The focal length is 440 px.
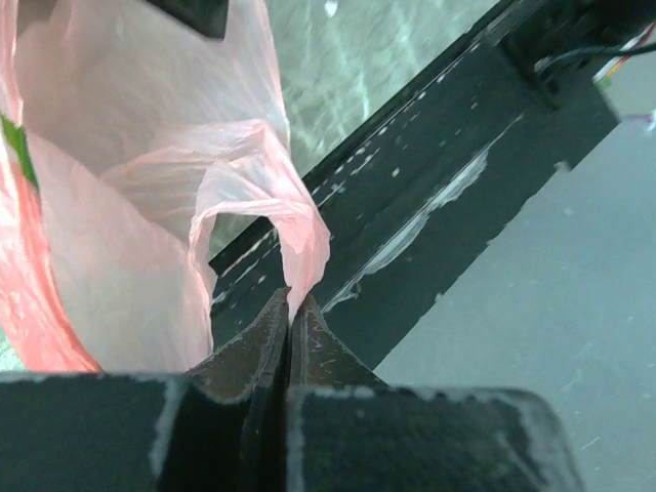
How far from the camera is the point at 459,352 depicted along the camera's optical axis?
31.9 cm

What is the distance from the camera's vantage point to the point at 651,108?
0.371 metres

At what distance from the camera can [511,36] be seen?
33.1cm

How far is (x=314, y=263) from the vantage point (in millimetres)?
148

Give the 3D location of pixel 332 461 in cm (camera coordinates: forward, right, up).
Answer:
(3.0, 0.0, -1.5)

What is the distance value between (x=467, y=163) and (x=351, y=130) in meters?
0.090

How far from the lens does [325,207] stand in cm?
29.6

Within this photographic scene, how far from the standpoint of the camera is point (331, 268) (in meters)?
0.295

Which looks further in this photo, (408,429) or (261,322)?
(261,322)

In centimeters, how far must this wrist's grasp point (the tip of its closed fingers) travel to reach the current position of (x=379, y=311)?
16.2

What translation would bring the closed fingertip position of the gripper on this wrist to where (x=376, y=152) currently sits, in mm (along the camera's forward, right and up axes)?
(158, 44, 83)

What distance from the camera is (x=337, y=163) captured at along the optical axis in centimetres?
29.9

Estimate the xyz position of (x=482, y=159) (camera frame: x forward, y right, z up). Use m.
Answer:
(0.326, 0.113, 0.063)

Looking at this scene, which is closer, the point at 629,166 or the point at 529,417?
the point at 529,417

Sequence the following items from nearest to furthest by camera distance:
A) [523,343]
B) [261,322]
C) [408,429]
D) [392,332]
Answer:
1. [408,429]
2. [261,322]
3. [392,332]
4. [523,343]

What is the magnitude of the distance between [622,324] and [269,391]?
382 millimetres

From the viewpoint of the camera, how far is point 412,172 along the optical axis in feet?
1.026

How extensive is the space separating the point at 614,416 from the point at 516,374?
102 mm

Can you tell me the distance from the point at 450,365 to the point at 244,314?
15.1 cm

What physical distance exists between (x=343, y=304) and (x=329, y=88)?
0.146 meters

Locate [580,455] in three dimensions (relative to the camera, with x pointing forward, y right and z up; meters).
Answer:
(0.349, 0.198, -0.165)

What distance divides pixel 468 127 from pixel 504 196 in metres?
0.057

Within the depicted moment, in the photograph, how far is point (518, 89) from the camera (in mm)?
336

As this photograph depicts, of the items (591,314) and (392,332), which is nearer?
(392,332)

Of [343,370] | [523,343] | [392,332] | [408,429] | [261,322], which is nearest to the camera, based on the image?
[408,429]

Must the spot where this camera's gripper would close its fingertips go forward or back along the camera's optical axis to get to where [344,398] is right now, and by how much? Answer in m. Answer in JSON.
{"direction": "back", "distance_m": 0.116}

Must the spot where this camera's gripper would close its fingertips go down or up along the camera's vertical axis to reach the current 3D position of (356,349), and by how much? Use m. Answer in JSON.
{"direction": "down", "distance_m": 0.051}
